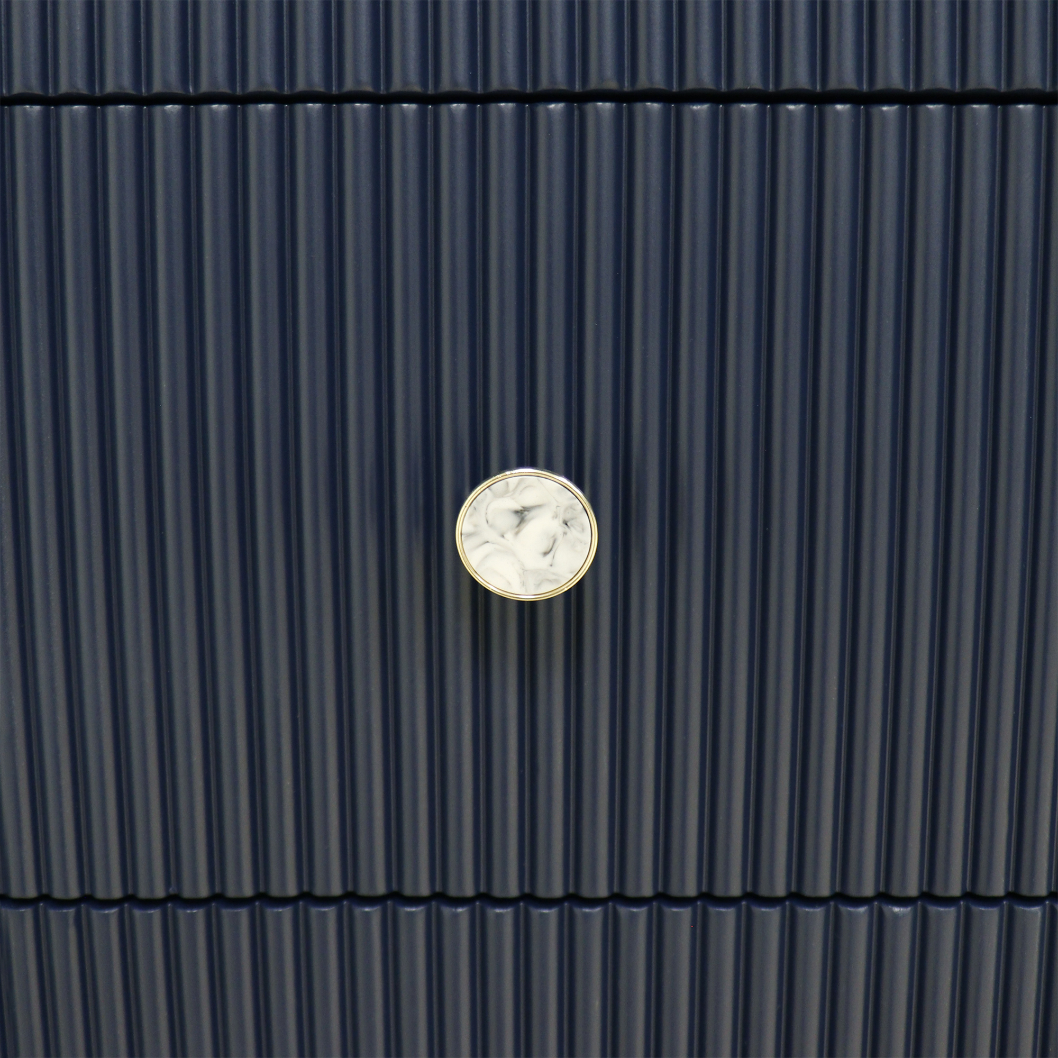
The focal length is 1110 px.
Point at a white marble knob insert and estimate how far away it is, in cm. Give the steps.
Pixel: (527, 534)
Opposite edges: (456, 529), (598, 538)
Apparent size = sqrt((598 - 456)^2 + (538 - 529)^2) = 142 px
Physical size: about 3.5 cm
Depth = focal length * physical size / apparent size = 1110 * 3.5 / 142 = 27.4 cm
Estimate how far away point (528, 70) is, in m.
0.27
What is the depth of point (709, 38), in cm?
27.1
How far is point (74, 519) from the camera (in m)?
0.28
